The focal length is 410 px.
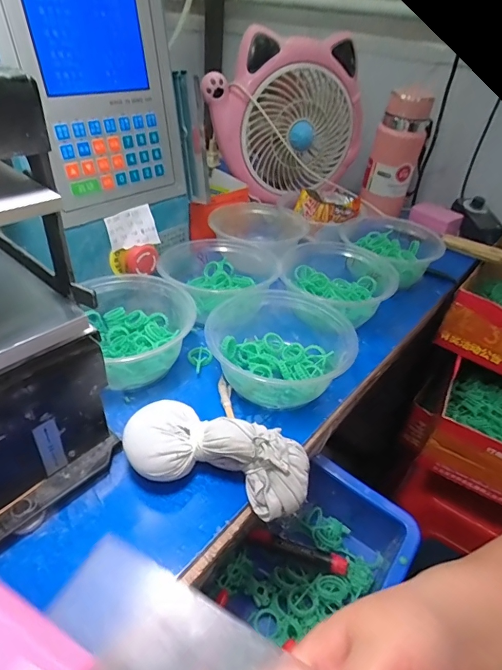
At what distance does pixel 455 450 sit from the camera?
1.711 feet

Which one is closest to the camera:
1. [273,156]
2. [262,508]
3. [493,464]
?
[262,508]

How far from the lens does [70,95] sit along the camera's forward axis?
1.163 feet

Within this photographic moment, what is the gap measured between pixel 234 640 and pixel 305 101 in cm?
65.2

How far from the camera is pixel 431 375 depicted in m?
0.720

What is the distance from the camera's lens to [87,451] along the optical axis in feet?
1.033

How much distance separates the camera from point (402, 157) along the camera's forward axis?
0.645 meters

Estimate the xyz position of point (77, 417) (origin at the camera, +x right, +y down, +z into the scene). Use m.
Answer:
(-0.122, 0.058, 0.290)

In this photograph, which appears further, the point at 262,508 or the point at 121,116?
the point at 121,116

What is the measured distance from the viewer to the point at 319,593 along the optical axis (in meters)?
0.373

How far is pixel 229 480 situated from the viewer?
12.46 inches

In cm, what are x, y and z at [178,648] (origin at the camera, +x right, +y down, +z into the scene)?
(-3.4, 14.6, 19.1)

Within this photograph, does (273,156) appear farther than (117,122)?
Yes

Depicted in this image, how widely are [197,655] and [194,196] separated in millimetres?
457

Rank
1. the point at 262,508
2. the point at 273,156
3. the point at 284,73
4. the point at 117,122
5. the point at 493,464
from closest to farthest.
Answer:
the point at 262,508
the point at 117,122
the point at 493,464
the point at 284,73
the point at 273,156

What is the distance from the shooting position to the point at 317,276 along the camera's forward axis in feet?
1.646

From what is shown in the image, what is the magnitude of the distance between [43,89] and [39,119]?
20.5 centimetres

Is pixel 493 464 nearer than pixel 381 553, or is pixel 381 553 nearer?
pixel 381 553

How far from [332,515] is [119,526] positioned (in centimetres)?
24.0

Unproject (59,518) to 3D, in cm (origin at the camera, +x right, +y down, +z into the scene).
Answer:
(-13.5, 12.9, 28.9)

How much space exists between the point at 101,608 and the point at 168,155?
0.410m

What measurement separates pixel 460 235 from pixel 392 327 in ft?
1.013

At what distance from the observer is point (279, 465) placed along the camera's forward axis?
29.7cm
